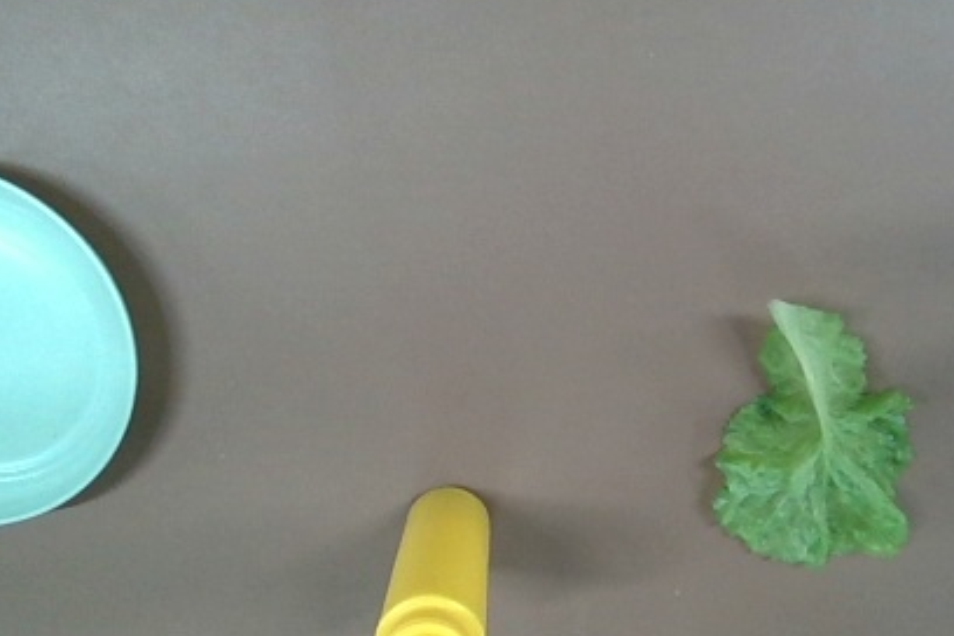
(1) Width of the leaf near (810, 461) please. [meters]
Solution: 0.106 meters
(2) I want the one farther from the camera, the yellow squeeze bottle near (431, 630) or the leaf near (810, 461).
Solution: The leaf
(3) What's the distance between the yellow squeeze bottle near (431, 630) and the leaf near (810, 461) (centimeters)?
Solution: 22.8 centimeters
